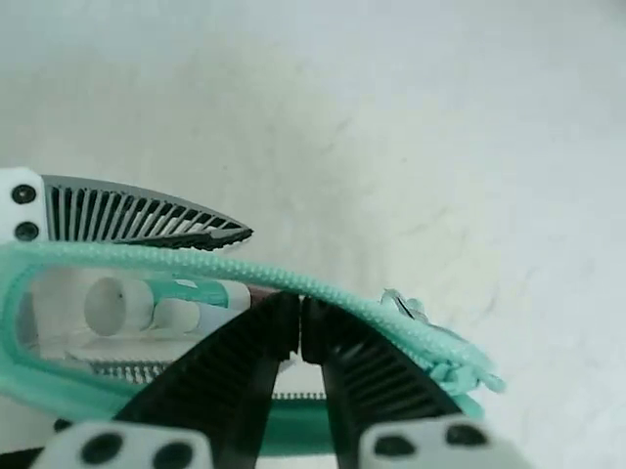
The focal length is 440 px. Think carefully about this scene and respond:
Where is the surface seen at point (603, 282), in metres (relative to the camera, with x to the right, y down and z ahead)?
(0.188, 0.032, 0.296)

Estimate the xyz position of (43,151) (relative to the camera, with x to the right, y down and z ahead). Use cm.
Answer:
(-17.1, -5.1, 27.1)

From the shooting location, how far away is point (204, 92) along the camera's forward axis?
0.918ft

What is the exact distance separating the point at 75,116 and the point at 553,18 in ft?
1.042

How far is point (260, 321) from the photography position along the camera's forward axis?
0.382ft

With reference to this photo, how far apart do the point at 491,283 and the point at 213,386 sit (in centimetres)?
24.0

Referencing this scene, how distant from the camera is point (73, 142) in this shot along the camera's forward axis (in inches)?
10.74

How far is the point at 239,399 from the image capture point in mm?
90

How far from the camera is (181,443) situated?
7.4 centimetres

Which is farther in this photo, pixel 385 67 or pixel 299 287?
pixel 385 67

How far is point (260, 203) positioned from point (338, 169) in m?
0.055

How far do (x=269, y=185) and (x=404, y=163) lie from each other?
0.089m

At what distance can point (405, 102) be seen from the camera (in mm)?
290

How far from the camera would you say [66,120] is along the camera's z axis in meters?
0.273

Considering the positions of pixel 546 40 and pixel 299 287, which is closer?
pixel 299 287

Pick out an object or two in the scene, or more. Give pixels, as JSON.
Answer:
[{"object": "zipper slider", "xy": [401, 305]}]

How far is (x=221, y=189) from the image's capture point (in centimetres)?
27.9

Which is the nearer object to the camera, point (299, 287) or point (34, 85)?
point (299, 287)
